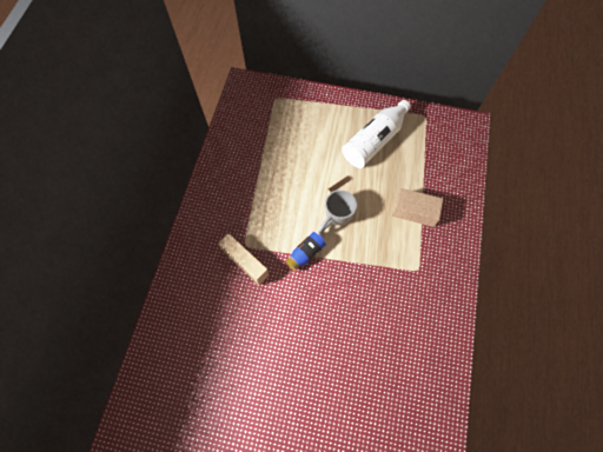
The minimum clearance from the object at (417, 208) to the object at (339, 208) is 9.0 cm.
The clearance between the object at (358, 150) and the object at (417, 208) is 10.4 cm.
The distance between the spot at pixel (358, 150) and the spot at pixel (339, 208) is 14.4 cm.
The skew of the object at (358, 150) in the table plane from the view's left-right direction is 47 degrees.
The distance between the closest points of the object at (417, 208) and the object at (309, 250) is 17.6 cm.
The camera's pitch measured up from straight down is 22 degrees.
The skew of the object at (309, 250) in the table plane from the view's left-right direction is 45 degrees.
